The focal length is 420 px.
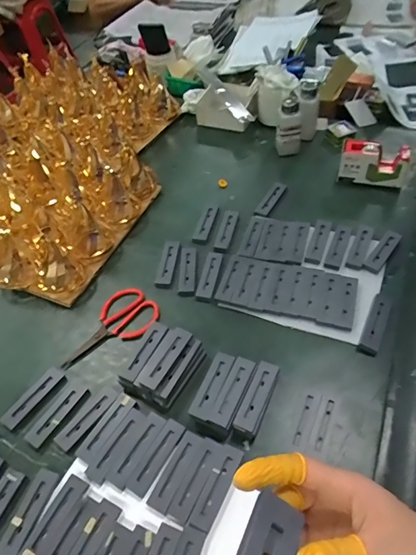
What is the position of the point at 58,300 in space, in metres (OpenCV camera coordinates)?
(-0.276, 0.043, 0.784)

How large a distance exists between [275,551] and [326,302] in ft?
1.72

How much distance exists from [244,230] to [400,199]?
12.82 inches

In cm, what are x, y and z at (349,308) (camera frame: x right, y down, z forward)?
(24.0, 5.2, 71.9)

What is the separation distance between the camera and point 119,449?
0.61 meters

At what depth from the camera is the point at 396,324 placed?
0.71 meters

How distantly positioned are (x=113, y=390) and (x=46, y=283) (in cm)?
26.7

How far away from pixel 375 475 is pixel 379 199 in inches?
20.96

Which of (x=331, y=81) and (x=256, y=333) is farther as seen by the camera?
(x=331, y=81)

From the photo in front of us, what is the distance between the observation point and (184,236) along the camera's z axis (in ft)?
2.80

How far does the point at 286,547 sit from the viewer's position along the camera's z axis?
9.83 inches

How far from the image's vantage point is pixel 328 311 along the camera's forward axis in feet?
2.36

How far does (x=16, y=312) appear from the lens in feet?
2.58

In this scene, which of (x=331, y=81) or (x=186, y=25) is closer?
(x=331, y=81)

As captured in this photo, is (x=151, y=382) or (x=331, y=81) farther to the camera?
(x=331, y=81)

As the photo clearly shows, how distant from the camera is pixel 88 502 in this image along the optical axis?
570mm

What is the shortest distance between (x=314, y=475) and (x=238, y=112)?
0.92m

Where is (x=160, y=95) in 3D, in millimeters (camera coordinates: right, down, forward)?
(-120, -462, 1072)

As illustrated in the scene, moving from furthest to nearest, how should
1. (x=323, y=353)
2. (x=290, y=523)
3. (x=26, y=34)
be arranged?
1. (x=26, y=34)
2. (x=323, y=353)
3. (x=290, y=523)

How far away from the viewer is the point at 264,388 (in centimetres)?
62.7

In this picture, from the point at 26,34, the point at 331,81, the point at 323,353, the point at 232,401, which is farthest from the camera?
the point at 26,34

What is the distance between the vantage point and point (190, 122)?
1.10 meters

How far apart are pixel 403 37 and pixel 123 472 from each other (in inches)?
50.31
